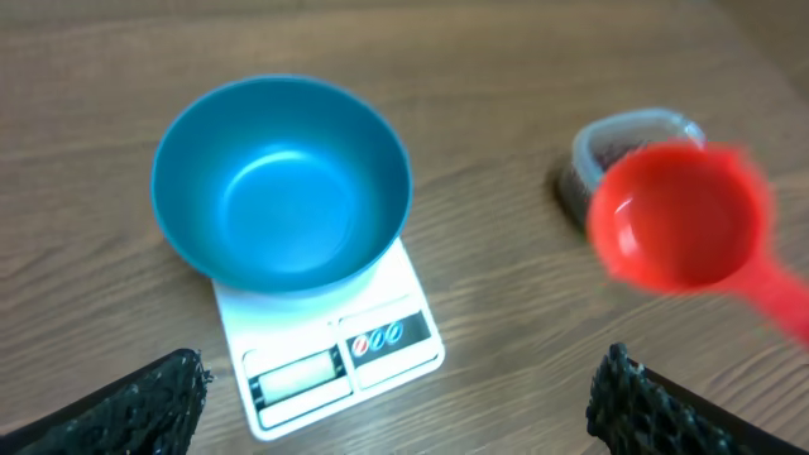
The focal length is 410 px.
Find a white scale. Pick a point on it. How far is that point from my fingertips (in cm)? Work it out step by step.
Where the fingertips would meet: pixel (402, 373), depth ~ 9.5 cm
White scale: pixel (324, 353), depth ~ 30.7 cm
Forward = object depth - fingertip depth = 30.7 - 9.5 = 21.2 cm
Right of the fingertips ~ -6.0 cm
Down from the fingertips ~ 5.9 cm
Distance = sqrt(forward**2 + right**2 + down**2) = sqrt(21.2**2 + (-6.0)**2 + 5.9**2) = 22.8 cm
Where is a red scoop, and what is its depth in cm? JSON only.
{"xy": [680, 209], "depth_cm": 18.7}
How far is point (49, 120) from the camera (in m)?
0.36
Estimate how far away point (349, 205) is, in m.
0.34
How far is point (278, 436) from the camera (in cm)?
28.3
